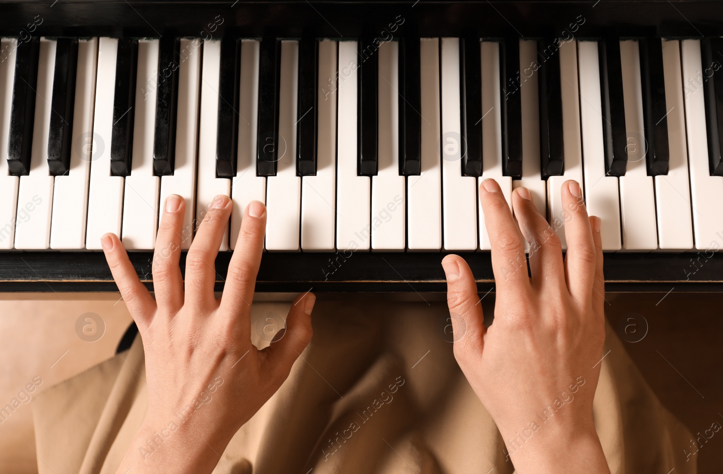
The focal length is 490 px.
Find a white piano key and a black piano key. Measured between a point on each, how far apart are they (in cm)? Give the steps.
White piano key: at (451, 159), depth: about 33.2 cm
Black piano key: at (511, 108), depth: about 33.0 cm
Gap in the image plane: about 5.2 cm
Depth gap = 33.2 - 33.0 = 0.2 cm
Distance = sqrt(gap in the image plane^2 + depth gap^2) = sqrt(5.2^2 + 0.2^2) = 5.2 cm
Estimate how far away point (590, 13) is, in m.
0.326
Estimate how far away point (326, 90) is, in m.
0.341
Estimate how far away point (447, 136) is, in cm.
33.5
